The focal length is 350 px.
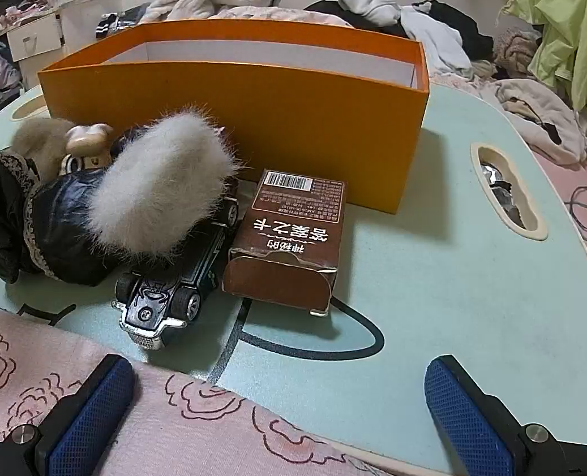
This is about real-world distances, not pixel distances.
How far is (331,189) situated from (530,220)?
0.135 meters

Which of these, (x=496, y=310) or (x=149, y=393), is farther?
(x=496, y=310)

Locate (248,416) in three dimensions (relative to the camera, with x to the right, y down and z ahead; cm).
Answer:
(-1.3, 5.1, 9.1)

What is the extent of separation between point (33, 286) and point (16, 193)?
0.049 metres

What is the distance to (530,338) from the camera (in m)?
0.121

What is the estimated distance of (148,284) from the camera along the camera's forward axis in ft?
0.358

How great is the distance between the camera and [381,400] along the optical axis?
4.11 inches

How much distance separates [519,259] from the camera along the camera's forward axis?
6.08 inches

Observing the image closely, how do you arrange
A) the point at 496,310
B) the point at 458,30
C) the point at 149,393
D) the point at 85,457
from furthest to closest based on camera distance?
1. the point at 458,30
2. the point at 496,310
3. the point at 149,393
4. the point at 85,457

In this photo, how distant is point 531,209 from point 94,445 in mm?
248

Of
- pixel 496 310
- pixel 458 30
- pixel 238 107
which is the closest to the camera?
pixel 496 310

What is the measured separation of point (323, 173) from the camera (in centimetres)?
16.9

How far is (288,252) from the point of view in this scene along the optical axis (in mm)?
124

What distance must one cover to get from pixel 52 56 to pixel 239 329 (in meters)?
1.612

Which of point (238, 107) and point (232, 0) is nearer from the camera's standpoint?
point (238, 107)

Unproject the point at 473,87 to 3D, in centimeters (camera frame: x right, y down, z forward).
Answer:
(48.3, -40.8, 78.2)

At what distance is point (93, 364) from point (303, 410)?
0.072 meters

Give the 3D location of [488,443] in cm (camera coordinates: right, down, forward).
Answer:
(4.8, 4.8, 6.3)

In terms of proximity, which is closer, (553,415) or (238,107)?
(553,415)

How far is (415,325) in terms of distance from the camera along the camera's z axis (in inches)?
4.98

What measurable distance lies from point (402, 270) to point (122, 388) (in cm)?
11.9

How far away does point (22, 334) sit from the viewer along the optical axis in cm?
9.7

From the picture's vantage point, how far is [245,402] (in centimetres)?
9.5
